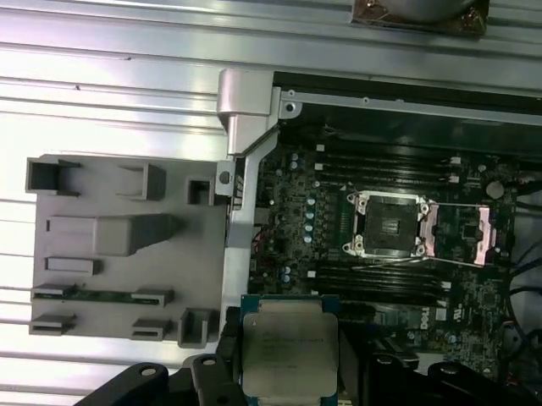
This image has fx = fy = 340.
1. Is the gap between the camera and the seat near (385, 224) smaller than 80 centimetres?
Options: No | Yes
Yes
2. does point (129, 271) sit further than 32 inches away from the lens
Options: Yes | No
No
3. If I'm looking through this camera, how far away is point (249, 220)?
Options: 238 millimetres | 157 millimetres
238 millimetres
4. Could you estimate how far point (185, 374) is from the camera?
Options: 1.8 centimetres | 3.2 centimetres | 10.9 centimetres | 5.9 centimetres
10.9 centimetres
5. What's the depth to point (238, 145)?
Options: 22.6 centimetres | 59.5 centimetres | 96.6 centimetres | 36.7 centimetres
22.6 centimetres
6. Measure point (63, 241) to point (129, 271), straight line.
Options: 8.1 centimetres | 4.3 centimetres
8.1 centimetres
